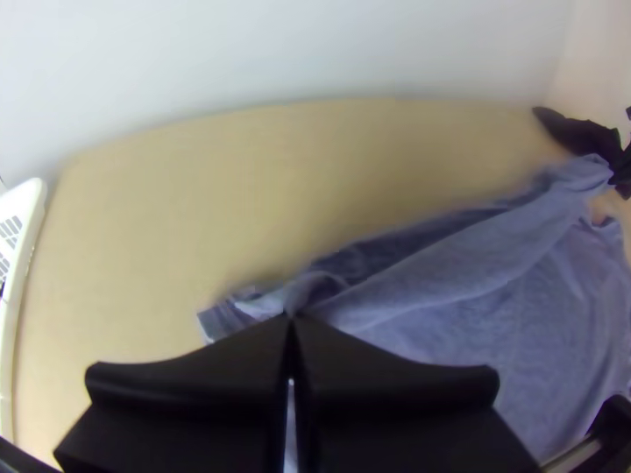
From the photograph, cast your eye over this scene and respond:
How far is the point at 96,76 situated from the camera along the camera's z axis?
43.4 cm

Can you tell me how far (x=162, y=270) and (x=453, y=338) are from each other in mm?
270

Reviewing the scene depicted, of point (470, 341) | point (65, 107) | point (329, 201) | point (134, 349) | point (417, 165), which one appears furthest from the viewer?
point (65, 107)

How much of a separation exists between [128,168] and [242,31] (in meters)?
0.347

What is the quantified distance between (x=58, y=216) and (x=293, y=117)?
36.3cm

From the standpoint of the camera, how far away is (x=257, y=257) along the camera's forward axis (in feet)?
0.889

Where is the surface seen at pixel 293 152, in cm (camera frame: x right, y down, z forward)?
(-2.7, -10.6, 37.0)

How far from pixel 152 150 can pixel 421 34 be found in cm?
57.9

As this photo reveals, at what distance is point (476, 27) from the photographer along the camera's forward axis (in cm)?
49.9

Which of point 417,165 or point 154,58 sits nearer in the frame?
point 417,165

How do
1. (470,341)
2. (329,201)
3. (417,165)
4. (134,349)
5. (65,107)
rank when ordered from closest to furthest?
(134,349) < (470,341) < (329,201) < (417,165) < (65,107)

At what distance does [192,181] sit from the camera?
0.329 m

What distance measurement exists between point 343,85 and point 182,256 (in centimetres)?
51.6

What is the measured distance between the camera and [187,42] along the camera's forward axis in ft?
1.498

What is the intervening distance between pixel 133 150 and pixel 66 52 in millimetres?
339

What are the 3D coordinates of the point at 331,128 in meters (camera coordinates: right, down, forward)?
(0.025, -0.154, 0.413)

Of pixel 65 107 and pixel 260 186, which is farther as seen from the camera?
pixel 65 107

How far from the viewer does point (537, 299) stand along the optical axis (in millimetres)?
254

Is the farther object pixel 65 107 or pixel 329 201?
pixel 65 107

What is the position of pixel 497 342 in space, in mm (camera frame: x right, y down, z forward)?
(169, 95, 229)

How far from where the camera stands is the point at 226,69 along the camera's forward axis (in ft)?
1.715

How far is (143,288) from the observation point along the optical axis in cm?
24.1

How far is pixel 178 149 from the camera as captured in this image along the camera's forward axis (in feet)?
1.211
